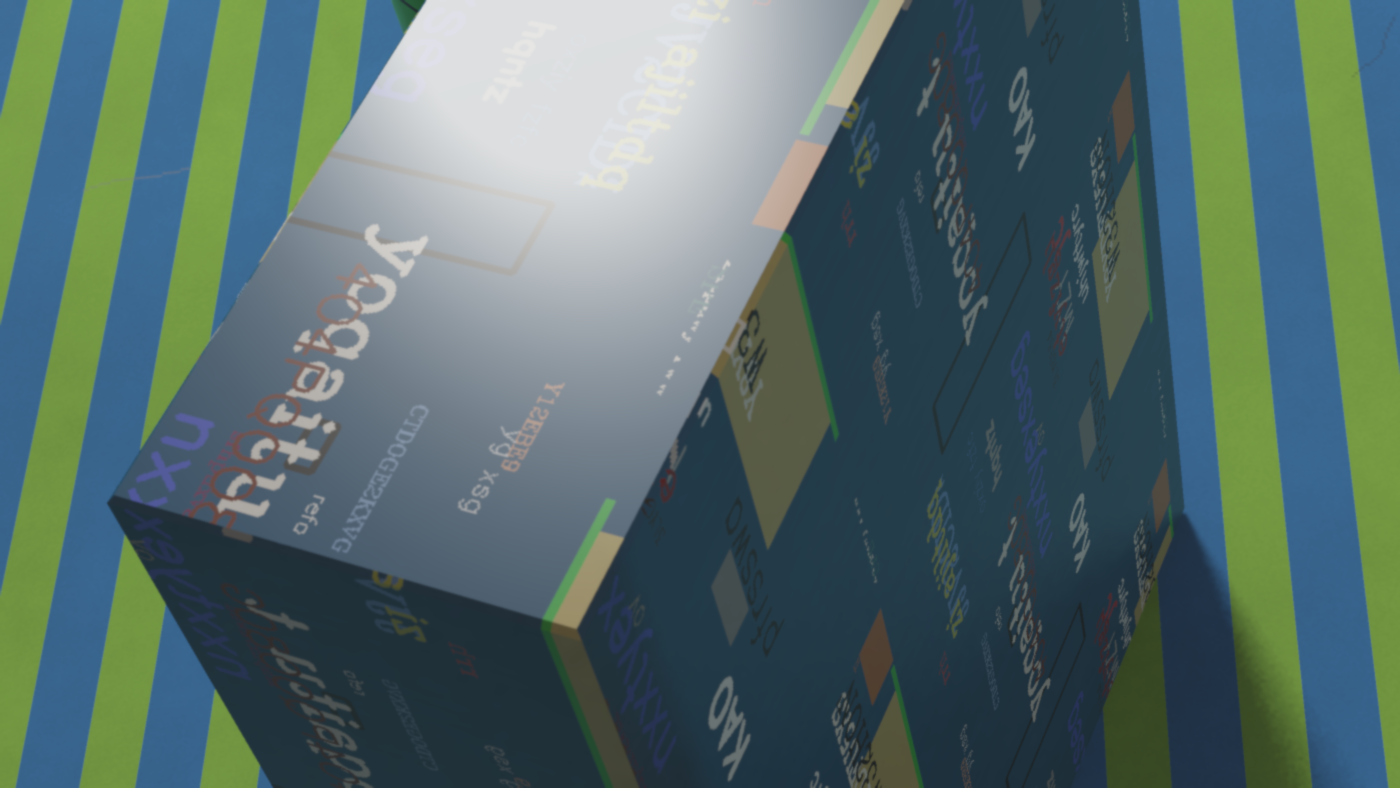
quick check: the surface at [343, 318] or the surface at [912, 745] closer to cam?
surface at [343, 318]
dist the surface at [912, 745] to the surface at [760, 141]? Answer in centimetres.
11.5
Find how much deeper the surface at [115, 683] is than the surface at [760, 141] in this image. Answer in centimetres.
22.2
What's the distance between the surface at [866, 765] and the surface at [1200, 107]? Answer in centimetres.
23.9
